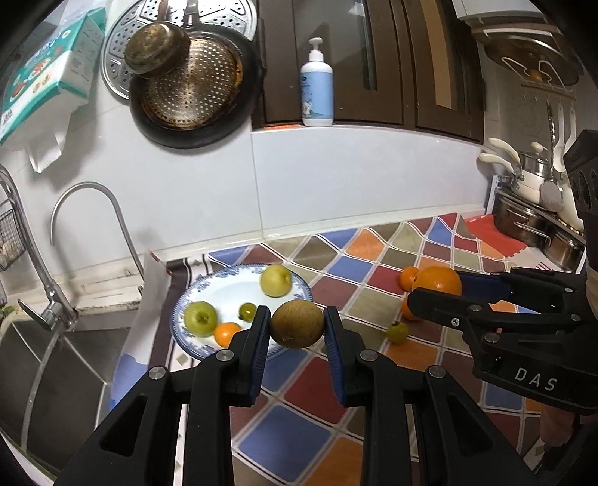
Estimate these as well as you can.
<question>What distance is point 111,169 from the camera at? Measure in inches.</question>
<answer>11.9in or so.</answer>
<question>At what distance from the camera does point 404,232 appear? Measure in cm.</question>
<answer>Somewhere near 48.0cm.</answer>
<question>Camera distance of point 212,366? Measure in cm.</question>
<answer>About 7.2cm.</answer>
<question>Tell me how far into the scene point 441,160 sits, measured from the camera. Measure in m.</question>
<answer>0.463m or so.</answer>
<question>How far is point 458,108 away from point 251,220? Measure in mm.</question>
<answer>The distance is about 698mm.</answer>
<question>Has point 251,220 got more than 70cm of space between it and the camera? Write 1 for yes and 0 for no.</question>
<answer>0</answer>
